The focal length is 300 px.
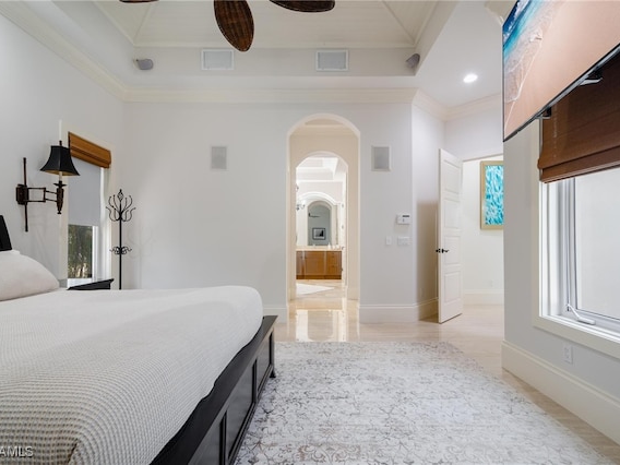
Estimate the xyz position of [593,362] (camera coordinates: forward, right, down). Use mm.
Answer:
(1766, 1635, 753)

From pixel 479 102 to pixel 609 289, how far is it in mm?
3180

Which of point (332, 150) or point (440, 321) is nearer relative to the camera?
point (440, 321)

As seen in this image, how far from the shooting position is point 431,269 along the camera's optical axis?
14.2 ft

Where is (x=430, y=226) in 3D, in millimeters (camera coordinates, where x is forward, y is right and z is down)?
(4317, 1708, -85)

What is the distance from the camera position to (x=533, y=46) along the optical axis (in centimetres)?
173

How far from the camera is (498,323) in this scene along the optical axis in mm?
3926

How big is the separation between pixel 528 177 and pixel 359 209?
6.62 feet

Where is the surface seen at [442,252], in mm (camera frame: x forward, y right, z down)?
(3991, 1736, 264)

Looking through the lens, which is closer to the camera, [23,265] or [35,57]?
[23,265]

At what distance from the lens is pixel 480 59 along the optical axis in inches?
131

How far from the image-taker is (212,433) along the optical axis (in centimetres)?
101

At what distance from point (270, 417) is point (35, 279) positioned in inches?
67.1

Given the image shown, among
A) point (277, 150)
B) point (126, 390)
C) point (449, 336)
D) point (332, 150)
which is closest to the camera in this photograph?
point (126, 390)

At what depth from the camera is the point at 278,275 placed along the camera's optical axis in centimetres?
400

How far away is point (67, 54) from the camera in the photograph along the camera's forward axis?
118 inches

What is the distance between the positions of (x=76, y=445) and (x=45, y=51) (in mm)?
3637

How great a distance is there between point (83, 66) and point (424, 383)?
4471mm

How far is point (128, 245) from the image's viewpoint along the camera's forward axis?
399 centimetres

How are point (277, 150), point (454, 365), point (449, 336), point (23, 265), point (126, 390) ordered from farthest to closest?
1. point (277, 150)
2. point (449, 336)
3. point (454, 365)
4. point (23, 265)
5. point (126, 390)

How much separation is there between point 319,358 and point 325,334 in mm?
760

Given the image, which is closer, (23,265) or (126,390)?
(126,390)

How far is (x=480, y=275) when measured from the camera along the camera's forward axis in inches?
197
